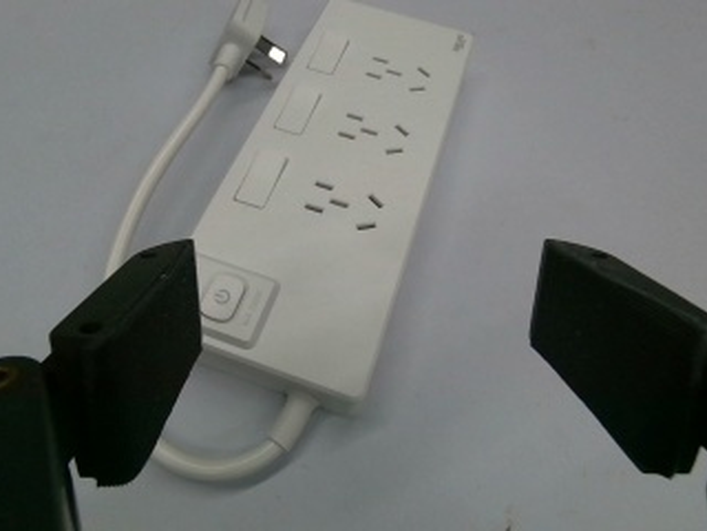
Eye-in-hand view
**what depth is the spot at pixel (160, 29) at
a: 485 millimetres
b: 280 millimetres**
b

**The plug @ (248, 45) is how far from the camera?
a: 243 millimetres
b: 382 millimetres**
a

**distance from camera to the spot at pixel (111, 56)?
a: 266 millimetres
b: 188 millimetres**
a

